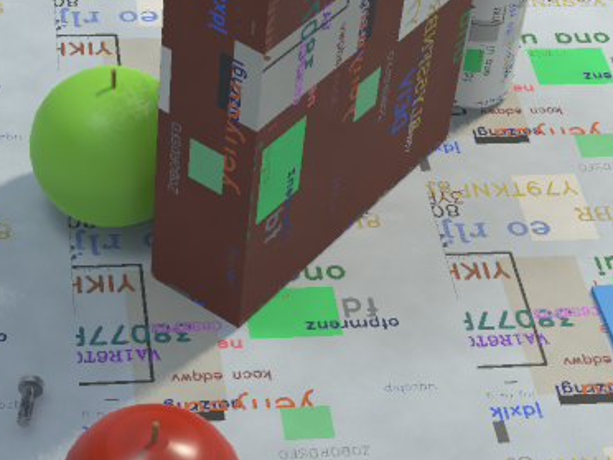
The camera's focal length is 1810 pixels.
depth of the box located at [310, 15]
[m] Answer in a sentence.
I'd estimate 0.768m.
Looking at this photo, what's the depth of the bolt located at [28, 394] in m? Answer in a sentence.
It's 0.807m away.
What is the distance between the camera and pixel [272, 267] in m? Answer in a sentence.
Its depth is about 0.860m.
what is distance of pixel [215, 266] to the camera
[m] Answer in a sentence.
It's about 0.845m away.
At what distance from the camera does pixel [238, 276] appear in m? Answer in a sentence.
The depth is 0.838m.
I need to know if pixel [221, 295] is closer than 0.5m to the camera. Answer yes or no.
no
